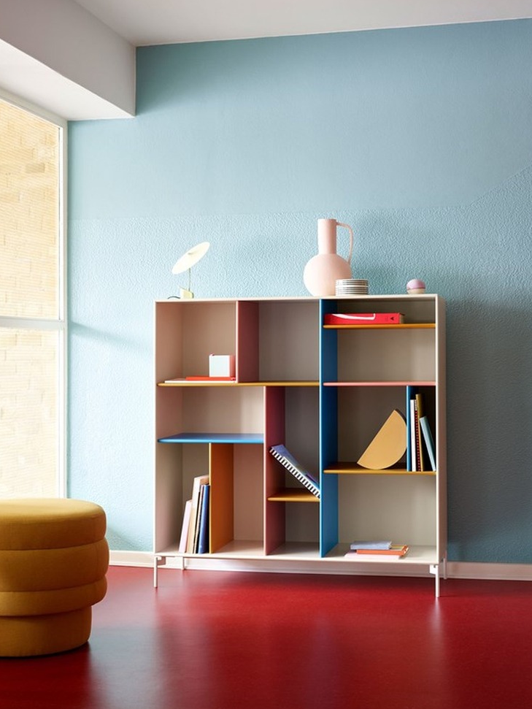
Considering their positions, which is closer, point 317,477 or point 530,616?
point 530,616

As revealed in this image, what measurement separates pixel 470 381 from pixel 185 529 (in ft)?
5.70

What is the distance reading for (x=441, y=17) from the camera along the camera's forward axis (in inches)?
208

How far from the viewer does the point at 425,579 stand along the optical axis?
5.31 metres

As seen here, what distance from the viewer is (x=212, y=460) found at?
524 cm

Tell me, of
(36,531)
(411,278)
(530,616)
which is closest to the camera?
(36,531)

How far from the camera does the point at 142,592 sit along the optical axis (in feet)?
16.6

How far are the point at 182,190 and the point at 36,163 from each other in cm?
86

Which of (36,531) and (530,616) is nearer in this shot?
(36,531)

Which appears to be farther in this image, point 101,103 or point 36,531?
point 101,103

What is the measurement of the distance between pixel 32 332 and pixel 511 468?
9.16ft

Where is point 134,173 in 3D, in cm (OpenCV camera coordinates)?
(-79, -109, 586)

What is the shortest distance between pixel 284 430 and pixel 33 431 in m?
1.44

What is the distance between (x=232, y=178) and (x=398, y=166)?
971 mm

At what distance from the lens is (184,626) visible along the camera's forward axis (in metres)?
4.40

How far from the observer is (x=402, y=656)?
154 inches

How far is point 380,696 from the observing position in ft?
11.4

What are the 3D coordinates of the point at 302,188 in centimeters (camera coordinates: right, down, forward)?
(21, -95, 558)

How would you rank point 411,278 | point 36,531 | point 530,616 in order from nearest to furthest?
point 36,531 < point 530,616 < point 411,278

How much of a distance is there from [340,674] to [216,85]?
3483 millimetres

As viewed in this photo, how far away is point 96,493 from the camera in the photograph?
5908mm

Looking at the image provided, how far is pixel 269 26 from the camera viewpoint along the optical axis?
5460 mm

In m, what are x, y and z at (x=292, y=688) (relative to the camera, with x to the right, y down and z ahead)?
(0.10, 1.21, 3.55)
